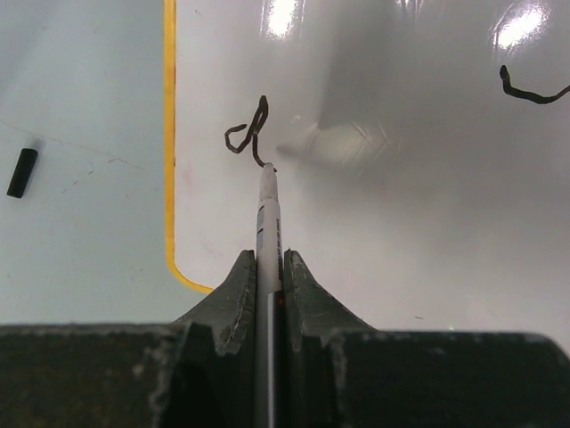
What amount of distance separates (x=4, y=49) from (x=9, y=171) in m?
0.117

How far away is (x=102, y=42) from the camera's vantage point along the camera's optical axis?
0.339 m

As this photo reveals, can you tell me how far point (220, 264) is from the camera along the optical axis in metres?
0.260

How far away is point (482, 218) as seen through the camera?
0.208m

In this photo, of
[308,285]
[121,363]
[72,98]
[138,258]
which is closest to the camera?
[121,363]

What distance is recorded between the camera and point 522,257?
21.7 cm

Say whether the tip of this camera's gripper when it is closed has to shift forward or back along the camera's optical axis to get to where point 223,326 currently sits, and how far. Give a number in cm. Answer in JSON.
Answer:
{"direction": "back", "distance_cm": 7.2}

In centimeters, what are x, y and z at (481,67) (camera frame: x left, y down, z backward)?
(-8.4, -6.3, -16.6)

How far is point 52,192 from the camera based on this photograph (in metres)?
0.313

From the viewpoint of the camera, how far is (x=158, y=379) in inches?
1.39

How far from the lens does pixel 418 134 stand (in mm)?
187

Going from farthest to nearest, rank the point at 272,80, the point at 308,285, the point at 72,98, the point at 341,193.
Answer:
the point at 72,98 > the point at 341,193 > the point at 272,80 > the point at 308,285

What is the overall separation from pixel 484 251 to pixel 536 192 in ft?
0.142

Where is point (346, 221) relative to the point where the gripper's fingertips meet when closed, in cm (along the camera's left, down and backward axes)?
(-4.0, -1.3, -7.4)

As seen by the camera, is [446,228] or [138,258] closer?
[446,228]

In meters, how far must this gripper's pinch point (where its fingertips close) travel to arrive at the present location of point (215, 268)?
0.122

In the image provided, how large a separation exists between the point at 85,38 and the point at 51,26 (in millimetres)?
36

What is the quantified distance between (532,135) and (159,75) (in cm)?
28.6

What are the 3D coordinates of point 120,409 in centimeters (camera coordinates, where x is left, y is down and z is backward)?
(1.3, 1.6, -3.0)

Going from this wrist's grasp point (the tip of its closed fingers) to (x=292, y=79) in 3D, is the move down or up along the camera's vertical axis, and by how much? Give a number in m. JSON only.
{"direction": "up", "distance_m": 0.081}

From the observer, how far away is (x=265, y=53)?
177mm

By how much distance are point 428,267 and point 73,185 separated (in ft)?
0.925

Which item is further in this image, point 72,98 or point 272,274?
point 72,98

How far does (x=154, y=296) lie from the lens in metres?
0.299

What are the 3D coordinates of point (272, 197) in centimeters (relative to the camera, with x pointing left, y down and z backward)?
(0.5, -0.7, -15.7)

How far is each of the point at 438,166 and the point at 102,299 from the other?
0.855ft
